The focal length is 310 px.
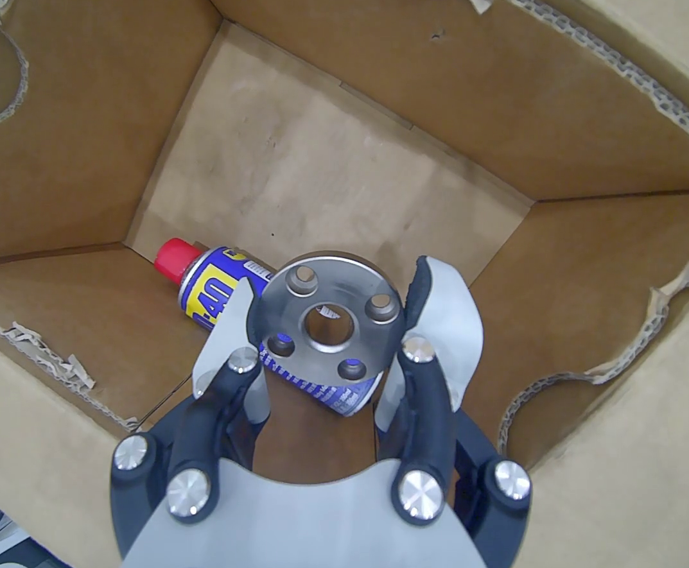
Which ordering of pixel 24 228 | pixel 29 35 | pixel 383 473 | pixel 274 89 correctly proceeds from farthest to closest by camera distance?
pixel 274 89
pixel 24 228
pixel 29 35
pixel 383 473

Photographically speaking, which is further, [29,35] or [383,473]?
[29,35]

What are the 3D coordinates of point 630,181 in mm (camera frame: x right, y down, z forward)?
(132, -47, 140)

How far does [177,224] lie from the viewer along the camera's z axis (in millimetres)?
266

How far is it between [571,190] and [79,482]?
0.32 meters

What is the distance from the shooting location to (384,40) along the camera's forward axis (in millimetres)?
149

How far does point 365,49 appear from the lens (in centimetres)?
16.6

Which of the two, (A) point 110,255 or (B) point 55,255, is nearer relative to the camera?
(B) point 55,255

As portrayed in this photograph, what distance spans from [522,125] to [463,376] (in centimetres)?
13.6

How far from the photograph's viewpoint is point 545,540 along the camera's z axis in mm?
127

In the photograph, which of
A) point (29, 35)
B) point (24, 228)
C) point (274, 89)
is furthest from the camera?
point (274, 89)

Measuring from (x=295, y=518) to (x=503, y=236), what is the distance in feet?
0.81

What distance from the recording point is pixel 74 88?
0.513ft

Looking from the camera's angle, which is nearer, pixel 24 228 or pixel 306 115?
pixel 24 228

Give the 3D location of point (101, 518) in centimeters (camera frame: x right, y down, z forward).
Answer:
(-12.8, 12.5, 14.3)

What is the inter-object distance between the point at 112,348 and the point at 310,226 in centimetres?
16.6

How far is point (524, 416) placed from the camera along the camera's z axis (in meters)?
0.14

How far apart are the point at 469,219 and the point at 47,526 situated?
1.131ft

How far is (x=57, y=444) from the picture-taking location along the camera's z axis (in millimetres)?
135

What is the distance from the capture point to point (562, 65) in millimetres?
103

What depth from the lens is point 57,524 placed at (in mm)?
147

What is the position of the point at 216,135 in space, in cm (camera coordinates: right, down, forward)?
(-10.9, -12.6, 24.8)

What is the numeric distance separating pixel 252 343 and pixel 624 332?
139 mm
